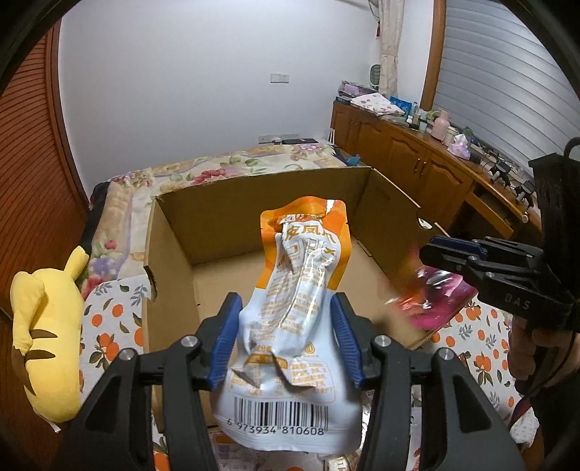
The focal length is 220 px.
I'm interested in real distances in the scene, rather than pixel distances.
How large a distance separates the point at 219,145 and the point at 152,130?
647mm

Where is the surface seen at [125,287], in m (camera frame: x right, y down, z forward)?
(-0.245, 0.070, 0.265)

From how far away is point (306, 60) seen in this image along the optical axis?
4.970 ft

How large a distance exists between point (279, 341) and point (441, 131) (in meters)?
1.80

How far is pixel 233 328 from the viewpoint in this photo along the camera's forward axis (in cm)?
9.8

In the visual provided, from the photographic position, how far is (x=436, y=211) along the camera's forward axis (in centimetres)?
124.5

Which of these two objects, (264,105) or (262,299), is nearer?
(262,299)

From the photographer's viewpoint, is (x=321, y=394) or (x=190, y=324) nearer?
(x=321, y=394)

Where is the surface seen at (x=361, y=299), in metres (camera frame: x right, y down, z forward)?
(0.102, 0.081, 0.290)

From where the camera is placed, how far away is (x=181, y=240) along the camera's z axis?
27.1cm

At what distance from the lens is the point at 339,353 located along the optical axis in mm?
94

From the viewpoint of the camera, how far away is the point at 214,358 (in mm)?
71

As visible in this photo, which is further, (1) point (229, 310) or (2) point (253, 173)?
(2) point (253, 173)

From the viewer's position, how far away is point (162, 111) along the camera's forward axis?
1376 millimetres

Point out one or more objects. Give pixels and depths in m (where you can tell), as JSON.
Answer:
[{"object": "open cardboard box", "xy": [226, 220], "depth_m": 0.282}, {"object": "pink packet", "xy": [431, 301]}, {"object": "yellow plush toy", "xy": [44, 333]}]

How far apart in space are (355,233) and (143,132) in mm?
1911

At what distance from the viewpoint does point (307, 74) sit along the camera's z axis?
1625mm

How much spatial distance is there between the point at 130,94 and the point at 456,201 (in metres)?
2.46
